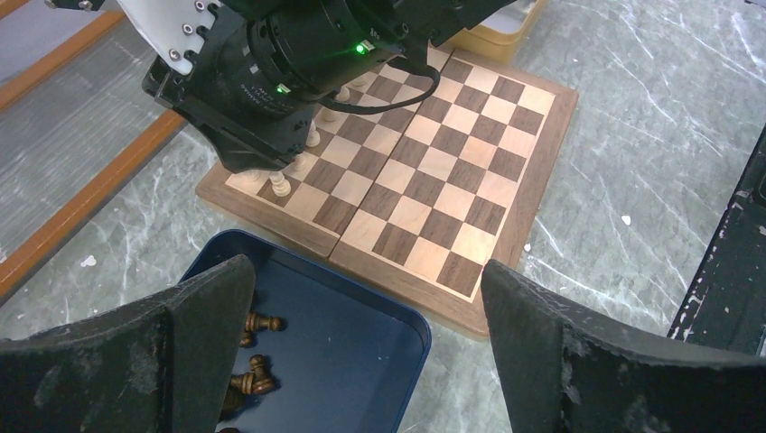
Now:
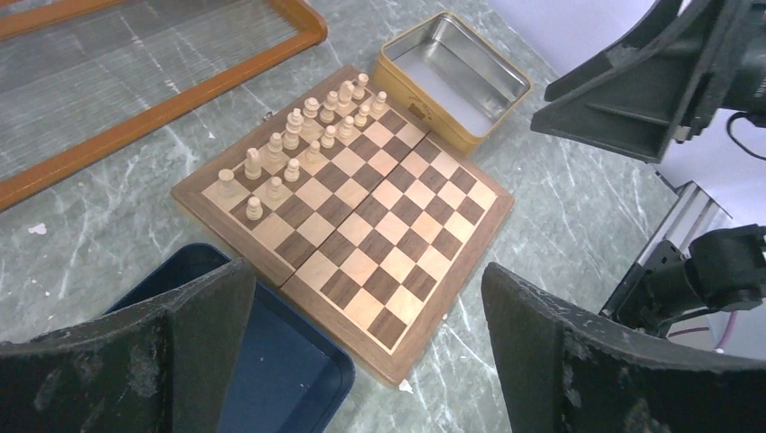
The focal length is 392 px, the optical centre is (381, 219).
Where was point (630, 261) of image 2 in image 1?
[758, 124]
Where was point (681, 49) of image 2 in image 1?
out of view
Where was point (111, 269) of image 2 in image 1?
[160, 282]
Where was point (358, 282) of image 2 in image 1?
[413, 232]
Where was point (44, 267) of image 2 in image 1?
[101, 296]
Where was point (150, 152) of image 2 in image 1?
[171, 161]
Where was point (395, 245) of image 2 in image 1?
[445, 181]
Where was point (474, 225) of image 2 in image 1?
[535, 134]
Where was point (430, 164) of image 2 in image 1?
[464, 84]
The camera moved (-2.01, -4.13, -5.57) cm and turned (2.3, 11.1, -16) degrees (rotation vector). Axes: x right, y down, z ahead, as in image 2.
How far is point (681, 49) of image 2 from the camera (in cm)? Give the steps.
In image 1: out of view, so can't triangulate
Depth ≈ 20.7 cm
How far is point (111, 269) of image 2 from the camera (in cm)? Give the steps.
In image 1: (160, 282)
Lens distortion: small
With the camera's turn undone = (160, 282) rotated by (-2.3, -11.1, 16) degrees = (32, 224)
Shift in x = 32 − 111 = -79 px
Pixels from centre = 32 − 381 = -349 px
Depth = (focal length × move right − pixels from centre × move ahead) ÷ shift = (392 × (-2.01) − (-349) × (-5.57)) ÷ (-79) = (-787.92 − 1943.93) ÷ (-79) = -2731.85 ÷ (-79) = 34.6 cm
